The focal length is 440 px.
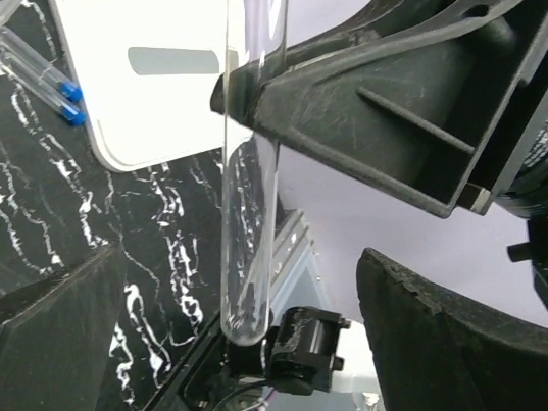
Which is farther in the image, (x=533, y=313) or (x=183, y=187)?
(x=533, y=313)

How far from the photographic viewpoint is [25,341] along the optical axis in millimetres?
83

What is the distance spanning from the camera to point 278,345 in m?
0.48

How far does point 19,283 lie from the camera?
0.33m

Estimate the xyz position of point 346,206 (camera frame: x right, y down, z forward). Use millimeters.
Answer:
(116, 2, 727)

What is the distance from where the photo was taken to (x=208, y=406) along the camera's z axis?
1.589 feet

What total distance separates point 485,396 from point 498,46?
0.12 m

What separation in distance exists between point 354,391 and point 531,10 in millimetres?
409

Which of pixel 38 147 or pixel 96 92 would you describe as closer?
pixel 38 147

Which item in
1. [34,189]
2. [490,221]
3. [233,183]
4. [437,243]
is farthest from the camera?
[437,243]

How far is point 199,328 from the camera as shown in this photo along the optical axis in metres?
0.51

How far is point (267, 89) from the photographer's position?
117mm

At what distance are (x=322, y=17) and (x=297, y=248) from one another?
357 millimetres

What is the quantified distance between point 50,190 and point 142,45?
0.636 ft

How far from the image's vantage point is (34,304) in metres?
0.09

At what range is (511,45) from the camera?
151 millimetres

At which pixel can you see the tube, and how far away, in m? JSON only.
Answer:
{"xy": [248, 211], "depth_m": 0.141}

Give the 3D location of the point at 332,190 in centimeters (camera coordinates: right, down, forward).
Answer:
(9.3, -2.5, 72.2)
